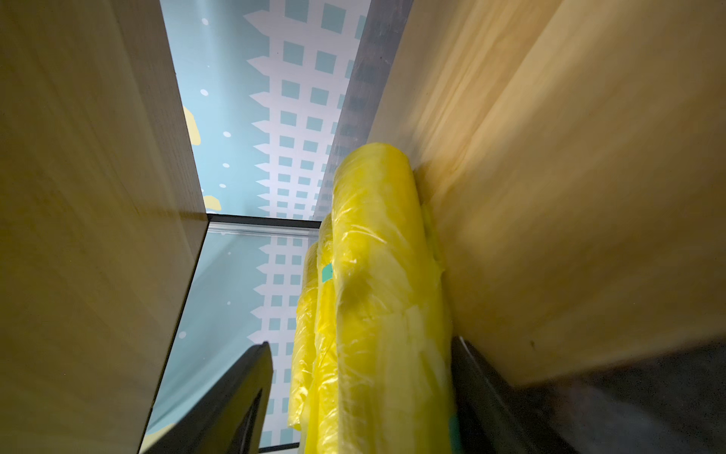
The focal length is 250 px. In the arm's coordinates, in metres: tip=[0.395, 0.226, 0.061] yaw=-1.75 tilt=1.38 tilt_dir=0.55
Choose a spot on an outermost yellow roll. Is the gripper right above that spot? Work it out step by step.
Outermost yellow roll: at (377, 275)
Spot straight below the gripper: (454, 361)
Offset right in the picture: about 0.015 m (as if seen from straight overhead; perspective puts the point's pixel left of the landing spot)
Offset up in the picture: about 0.028 m
Picture right, in the arm's axes = (cos(yaw), sin(yaw)) = (cos(-1.75), sin(-1.75)) = (-0.178, -0.984)
Picture up, in the arm's axes = (-sin(yaw), cos(yaw)) = (0.984, -0.178)
Move = offset right * picture right + offset up * picture up = 0.015 * (-0.178, -0.984) + 0.028 * (0.984, -0.178) = (0.025, -0.020) m
New position = tip + move = (0.395, 0.226) + (0.025, -0.020) = (0.420, 0.206) m
Length of the move = sqrt(0.025^2 + (-0.020)^2) = 0.032 m
Lined up (within 0.02 m)? 0.032 >= 0.02, so no
